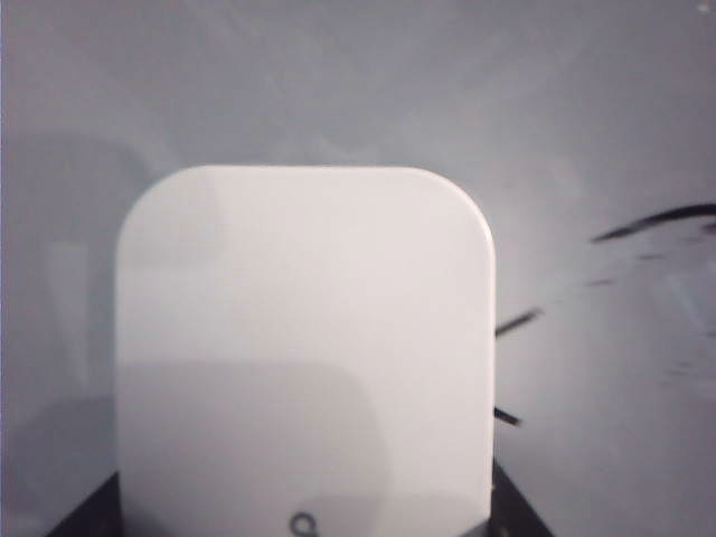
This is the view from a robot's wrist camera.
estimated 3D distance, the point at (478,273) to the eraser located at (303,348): 3.2cm
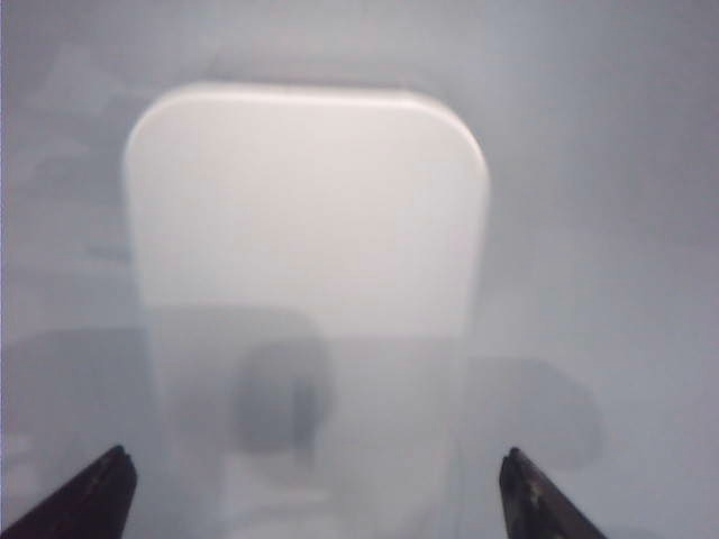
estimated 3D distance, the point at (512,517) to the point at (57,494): 7.3cm
